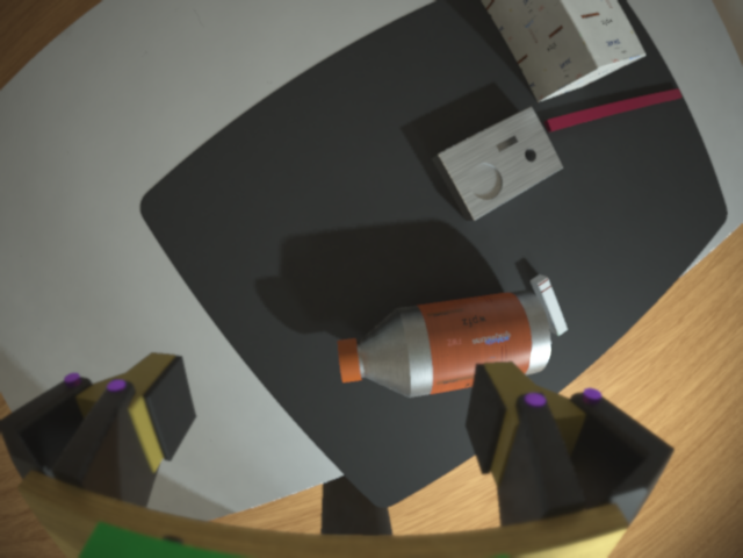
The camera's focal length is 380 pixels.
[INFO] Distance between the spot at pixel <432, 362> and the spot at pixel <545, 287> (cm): 12.4
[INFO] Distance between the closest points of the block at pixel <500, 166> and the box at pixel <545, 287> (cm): 7.1
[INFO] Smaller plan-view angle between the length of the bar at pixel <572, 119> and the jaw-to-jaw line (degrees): 22
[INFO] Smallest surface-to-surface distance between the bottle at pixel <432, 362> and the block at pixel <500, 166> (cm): 5.6
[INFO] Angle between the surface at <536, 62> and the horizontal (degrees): 90
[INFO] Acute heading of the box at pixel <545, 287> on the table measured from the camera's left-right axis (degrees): 61
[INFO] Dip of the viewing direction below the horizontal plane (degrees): 81
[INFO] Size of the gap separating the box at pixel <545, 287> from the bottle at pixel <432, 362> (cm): 1.9
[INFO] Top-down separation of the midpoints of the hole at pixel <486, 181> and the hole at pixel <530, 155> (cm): 4.5
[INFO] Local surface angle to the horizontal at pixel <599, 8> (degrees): 0
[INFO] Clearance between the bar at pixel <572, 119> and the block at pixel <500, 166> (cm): 1.5
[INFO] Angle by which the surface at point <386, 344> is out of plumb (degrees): 41
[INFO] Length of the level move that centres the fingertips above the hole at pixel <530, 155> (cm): 18.1
